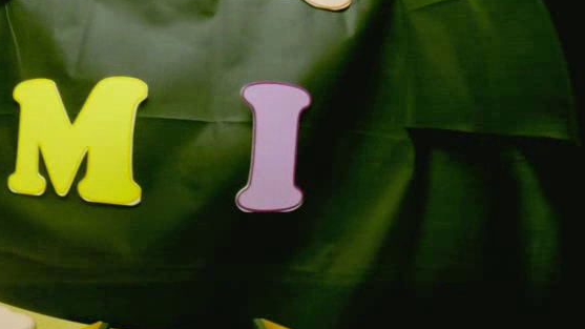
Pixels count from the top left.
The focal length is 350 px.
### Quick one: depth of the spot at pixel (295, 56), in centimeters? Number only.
81.4

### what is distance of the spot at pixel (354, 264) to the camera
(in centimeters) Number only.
87.7

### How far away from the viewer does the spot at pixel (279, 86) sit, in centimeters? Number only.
79.5

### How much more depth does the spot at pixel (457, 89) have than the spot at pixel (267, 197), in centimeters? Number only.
12.3

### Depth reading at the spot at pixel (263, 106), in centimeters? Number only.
78.1

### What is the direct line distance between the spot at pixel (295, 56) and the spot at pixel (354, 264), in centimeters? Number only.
60.7

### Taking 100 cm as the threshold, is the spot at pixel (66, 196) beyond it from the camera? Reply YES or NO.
NO

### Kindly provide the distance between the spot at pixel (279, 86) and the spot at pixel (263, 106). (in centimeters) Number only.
7.0

